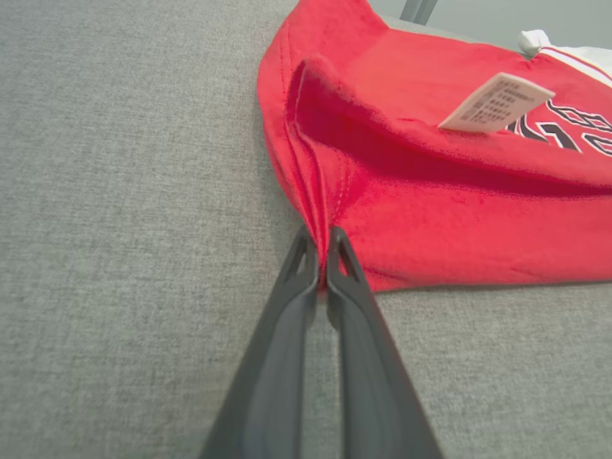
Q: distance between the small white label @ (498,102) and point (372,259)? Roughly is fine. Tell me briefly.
Around 99mm.

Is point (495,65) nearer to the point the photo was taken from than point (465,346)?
No.

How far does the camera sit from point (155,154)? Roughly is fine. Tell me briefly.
Looks like 125mm.

